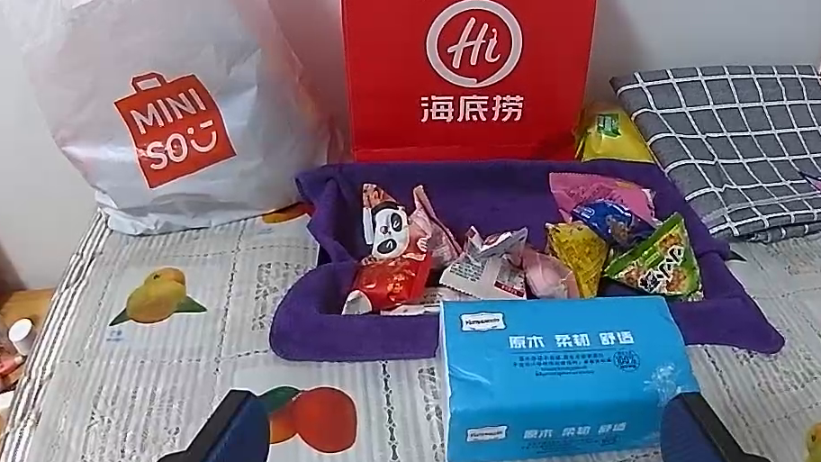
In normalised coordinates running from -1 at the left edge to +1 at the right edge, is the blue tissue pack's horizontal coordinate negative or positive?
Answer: Positive.
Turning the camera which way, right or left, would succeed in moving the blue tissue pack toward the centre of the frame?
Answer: Right.
